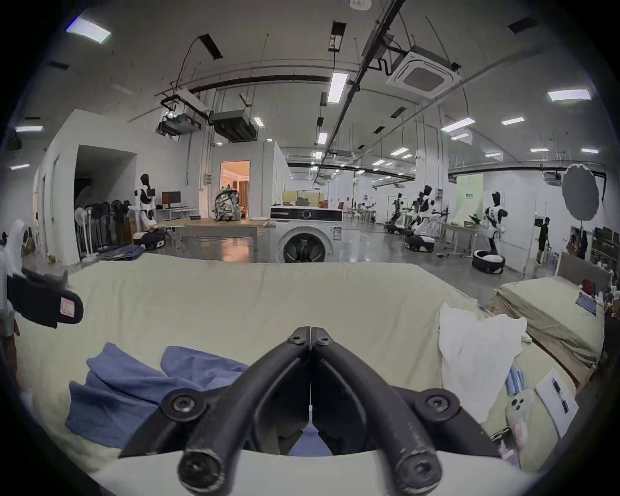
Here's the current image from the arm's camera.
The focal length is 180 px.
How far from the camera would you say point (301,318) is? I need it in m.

0.491m

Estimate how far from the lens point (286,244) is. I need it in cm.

151.2cm

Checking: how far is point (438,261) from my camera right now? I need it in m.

3.132m

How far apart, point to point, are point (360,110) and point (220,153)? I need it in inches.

234.2in

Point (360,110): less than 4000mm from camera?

no

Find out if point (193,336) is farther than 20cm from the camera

yes

